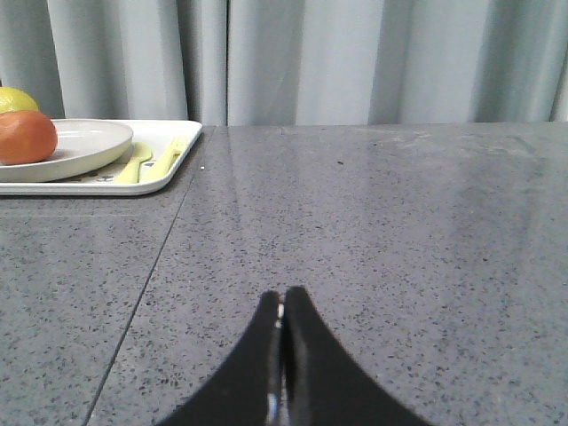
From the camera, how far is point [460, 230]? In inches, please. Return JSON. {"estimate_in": 14.5}
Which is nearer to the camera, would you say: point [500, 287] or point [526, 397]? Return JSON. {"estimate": "point [526, 397]"}
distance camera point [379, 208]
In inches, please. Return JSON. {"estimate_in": 16.1}
